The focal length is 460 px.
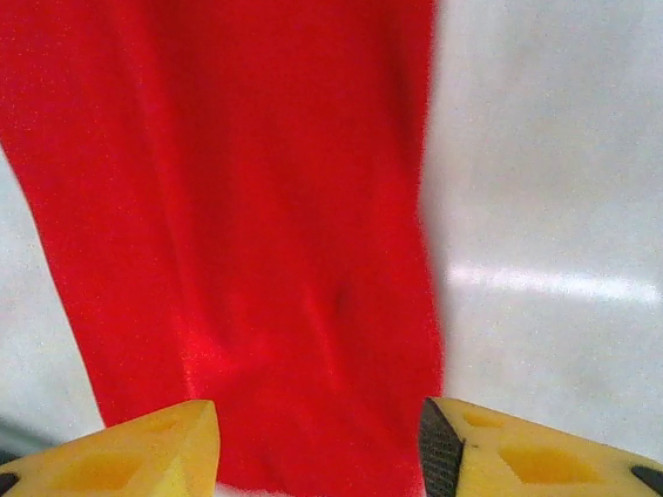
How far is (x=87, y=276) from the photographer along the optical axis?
0.222 meters

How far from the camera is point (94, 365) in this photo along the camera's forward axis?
25.4 cm

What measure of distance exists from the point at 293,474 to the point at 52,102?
0.199m

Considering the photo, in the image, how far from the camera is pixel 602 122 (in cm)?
11.5

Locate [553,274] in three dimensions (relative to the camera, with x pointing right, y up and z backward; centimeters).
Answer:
(6.4, -0.8, -13.6)

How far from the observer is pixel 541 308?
0.464ft

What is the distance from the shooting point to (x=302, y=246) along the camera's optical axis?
0.160 metres

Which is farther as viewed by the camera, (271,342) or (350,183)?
(271,342)

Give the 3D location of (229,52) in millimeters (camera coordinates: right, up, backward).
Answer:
(-31, 59, -138)

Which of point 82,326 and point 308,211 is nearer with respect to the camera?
point 308,211

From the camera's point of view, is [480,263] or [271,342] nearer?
[480,263]

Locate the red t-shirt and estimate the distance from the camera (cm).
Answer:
[235, 178], 15.7 cm

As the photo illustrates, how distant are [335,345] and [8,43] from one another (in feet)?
0.577

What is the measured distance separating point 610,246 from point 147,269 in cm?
17.4

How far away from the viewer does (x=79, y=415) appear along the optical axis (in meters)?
0.293

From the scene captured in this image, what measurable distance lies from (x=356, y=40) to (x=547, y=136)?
57 millimetres

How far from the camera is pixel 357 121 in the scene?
0.446 feet

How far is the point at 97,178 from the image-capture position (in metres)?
0.190
